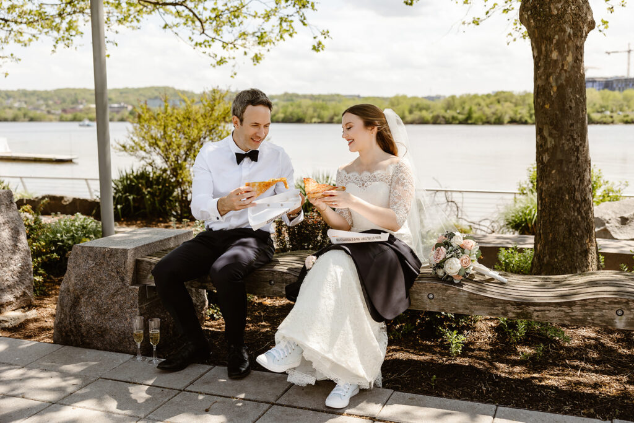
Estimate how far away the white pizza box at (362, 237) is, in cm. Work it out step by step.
Edge pixels: (327, 235), (388, 240)
Physical span ≈ 35.5 cm
Span in pixels = √((388 - 327)² + (240 - 235)²) = 61 px
Focal length ≈ 540 px
Depth = focal length × physical span / span in pixels = 540 × 35.5 / 61 = 314.3 cm
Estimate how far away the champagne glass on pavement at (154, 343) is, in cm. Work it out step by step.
Edge pixels: (154, 317), (154, 364)
Physical span ≈ 29.1 cm
Span in pixels = 364 - 317 = 47 px
Depth = focal length × physical span / span in pixels = 540 × 29.1 / 47 = 334.3 cm
